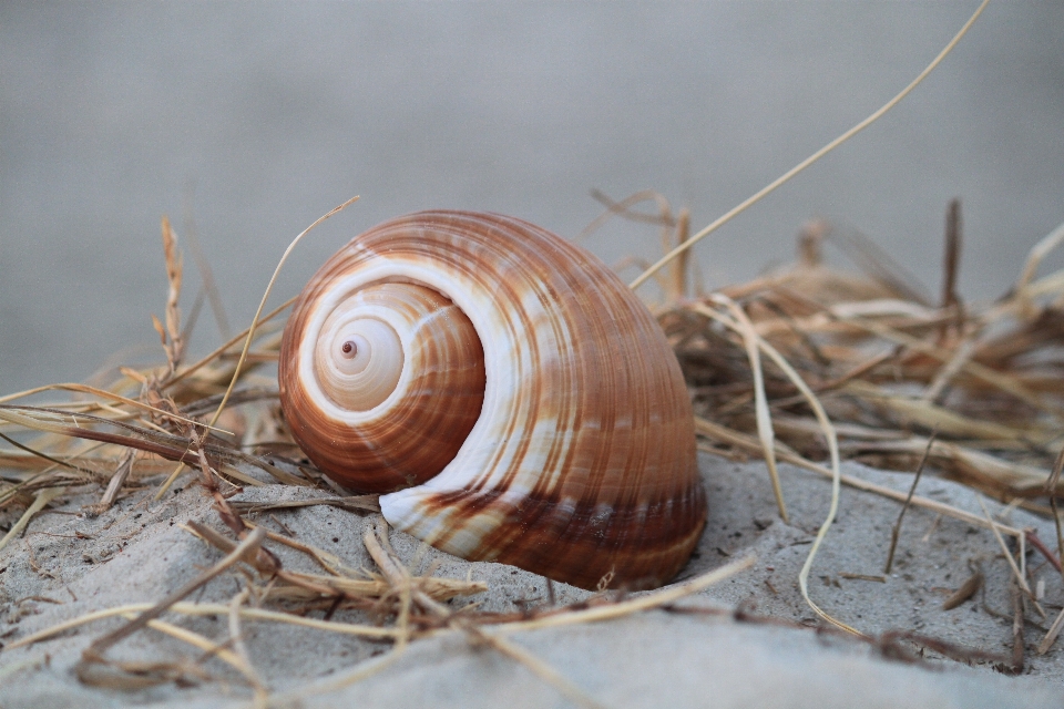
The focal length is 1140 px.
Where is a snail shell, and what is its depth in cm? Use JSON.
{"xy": [498, 398], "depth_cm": 19.1}
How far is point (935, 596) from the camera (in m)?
0.207
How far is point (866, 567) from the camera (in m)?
0.215
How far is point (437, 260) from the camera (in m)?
0.197
